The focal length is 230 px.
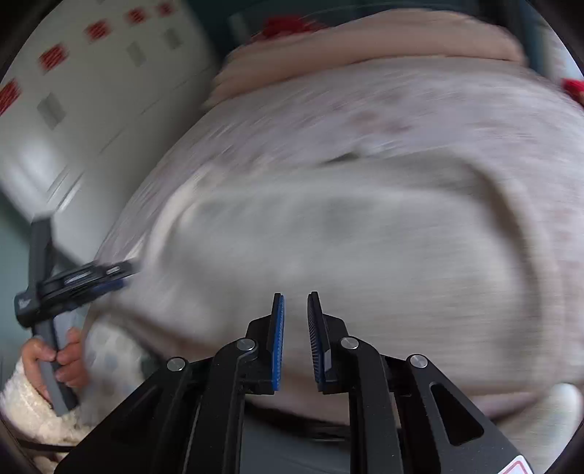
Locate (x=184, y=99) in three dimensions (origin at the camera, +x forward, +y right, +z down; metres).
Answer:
(1.299, -0.825, -1.108)

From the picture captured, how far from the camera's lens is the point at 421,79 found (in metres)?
0.401

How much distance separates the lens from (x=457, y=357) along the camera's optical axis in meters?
0.111

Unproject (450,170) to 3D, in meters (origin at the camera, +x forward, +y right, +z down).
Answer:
(0.204, 0.181, -0.086)

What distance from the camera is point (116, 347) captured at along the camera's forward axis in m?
0.234

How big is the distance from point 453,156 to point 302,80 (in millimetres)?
688

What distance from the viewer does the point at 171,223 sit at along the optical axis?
0.326m

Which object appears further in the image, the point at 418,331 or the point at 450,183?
the point at 450,183

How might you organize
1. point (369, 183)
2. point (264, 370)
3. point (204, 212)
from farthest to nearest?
point (204, 212) → point (369, 183) → point (264, 370)

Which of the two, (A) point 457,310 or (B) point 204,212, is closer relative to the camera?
(A) point 457,310

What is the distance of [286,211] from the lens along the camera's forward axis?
24.6 centimetres

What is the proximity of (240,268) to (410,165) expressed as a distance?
8.86 inches

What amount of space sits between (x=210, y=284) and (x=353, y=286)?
0.485ft

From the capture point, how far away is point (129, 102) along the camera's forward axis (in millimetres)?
891

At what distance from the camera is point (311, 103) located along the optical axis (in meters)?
0.459

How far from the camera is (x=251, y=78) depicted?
2.558 feet

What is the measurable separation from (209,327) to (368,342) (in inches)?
5.79

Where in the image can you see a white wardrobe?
[91,109]
